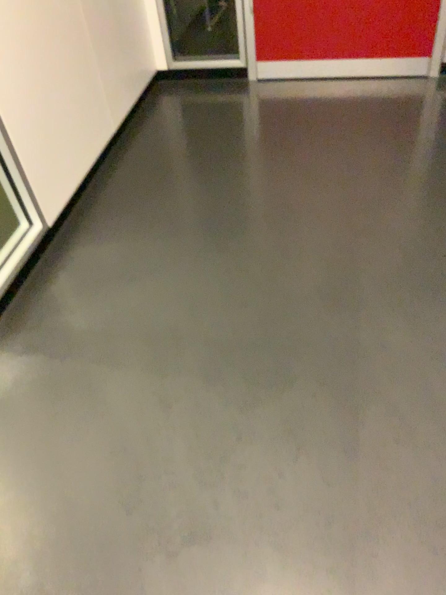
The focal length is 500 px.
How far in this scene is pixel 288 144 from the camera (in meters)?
2.36

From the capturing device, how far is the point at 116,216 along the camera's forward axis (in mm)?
2080

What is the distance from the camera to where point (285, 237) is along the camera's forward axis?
6.17 feet

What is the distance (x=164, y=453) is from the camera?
1.31 meters

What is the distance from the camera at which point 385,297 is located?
5.29 feet

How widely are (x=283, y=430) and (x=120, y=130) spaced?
1.87 metres

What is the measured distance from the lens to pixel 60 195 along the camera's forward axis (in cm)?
206

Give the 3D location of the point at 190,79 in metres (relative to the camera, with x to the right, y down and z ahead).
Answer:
(-0.19, -1.27, 2.99)

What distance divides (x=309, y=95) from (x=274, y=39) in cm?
37

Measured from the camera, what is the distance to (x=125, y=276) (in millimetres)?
1803

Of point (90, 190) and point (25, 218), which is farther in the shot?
point (90, 190)

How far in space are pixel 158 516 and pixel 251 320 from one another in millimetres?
649

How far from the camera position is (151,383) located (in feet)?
4.81

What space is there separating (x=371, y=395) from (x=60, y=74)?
1669 mm

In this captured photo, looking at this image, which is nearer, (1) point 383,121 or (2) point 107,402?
(2) point 107,402

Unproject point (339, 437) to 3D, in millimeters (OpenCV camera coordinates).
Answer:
(302, 376, 1290)

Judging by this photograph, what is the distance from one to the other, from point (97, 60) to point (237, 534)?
6.80 feet

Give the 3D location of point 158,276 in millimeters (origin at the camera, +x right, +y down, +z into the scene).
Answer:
(-229, -52, 1787)

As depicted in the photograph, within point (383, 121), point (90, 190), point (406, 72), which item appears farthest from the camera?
point (406, 72)

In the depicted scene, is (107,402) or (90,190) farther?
(90,190)

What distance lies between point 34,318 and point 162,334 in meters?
0.47

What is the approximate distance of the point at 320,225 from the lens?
6.26 feet

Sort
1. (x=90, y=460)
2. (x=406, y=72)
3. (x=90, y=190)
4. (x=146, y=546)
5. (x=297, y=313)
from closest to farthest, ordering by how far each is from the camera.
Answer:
1. (x=146, y=546)
2. (x=90, y=460)
3. (x=297, y=313)
4. (x=90, y=190)
5. (x=406, y=72)
